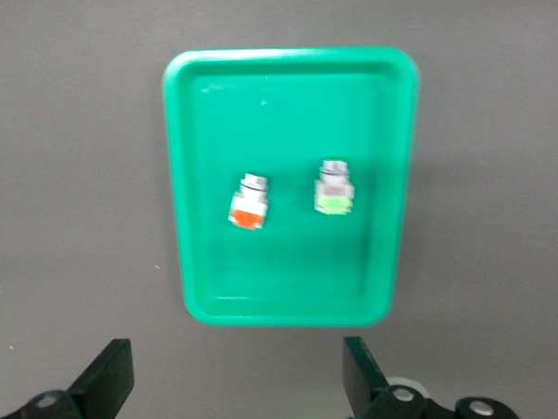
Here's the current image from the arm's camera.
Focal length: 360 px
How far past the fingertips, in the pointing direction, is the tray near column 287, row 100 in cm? 25.7
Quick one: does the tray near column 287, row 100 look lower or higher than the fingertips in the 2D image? higher
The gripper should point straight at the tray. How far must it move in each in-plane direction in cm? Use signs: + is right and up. (+3.9, +17.9)
